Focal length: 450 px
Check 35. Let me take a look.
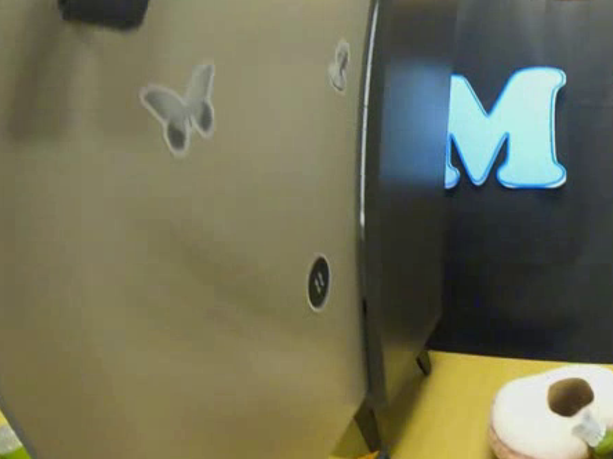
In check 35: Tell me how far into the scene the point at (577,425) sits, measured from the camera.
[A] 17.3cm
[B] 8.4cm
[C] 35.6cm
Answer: [C] 35.6cm
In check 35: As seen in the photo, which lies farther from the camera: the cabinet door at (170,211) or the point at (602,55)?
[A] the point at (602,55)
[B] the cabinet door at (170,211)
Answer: [A] the point at (602,55)
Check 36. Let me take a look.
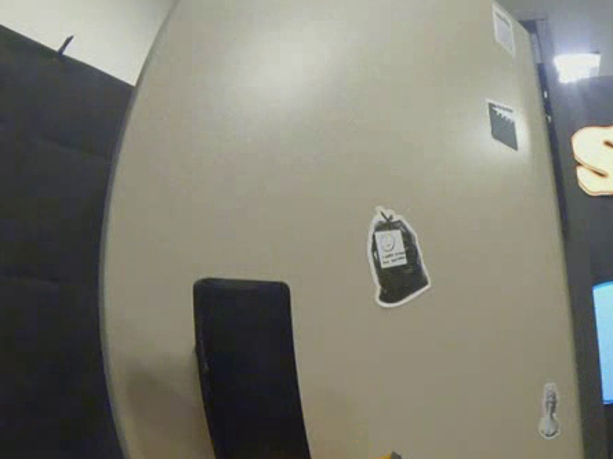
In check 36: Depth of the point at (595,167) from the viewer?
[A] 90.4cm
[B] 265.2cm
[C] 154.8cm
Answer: [A] 90.4cm
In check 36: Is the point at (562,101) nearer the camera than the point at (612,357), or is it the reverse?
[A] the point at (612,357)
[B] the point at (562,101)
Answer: [B] the point at (562,101)
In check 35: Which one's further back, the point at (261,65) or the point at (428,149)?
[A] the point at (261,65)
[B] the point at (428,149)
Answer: [B] the point at (428,149)
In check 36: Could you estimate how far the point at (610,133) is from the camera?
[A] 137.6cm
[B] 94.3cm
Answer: [B] 94.3cm
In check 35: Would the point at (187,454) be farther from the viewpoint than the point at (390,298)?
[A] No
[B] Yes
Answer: [A] No
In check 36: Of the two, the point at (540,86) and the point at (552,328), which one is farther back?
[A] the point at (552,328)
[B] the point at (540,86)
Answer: [B] the point at (540,86)
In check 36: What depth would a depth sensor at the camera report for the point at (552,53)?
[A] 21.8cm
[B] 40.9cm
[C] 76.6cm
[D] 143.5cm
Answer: [B] 40.9cm
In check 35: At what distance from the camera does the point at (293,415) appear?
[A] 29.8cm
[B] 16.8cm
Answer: [A] 29.8cm
